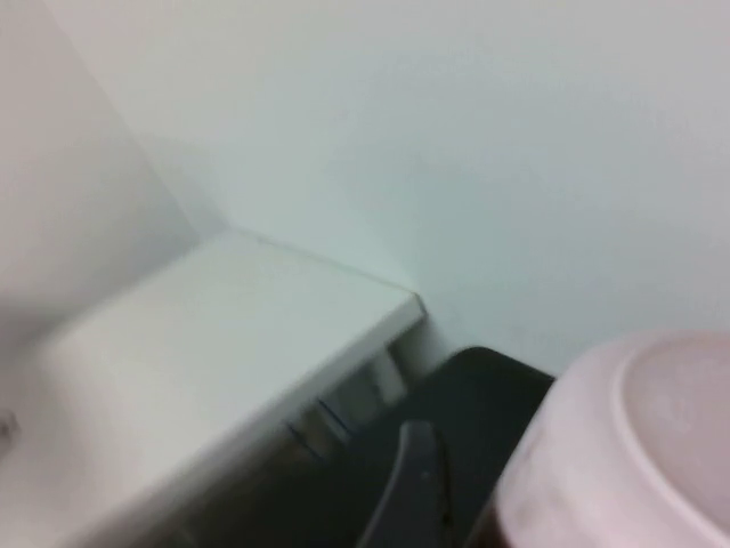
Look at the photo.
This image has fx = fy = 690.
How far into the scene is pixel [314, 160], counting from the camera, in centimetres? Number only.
68.9
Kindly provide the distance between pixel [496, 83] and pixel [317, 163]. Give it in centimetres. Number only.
28.7
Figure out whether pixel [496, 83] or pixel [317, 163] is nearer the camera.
pixel [496, 83]
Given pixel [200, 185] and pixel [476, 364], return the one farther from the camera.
pixel [200, 185]
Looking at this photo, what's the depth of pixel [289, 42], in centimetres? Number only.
57.6
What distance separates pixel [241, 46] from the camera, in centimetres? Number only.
64.2
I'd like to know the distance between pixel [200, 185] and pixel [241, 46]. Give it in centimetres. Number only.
41.0
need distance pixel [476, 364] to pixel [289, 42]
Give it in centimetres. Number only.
34.7
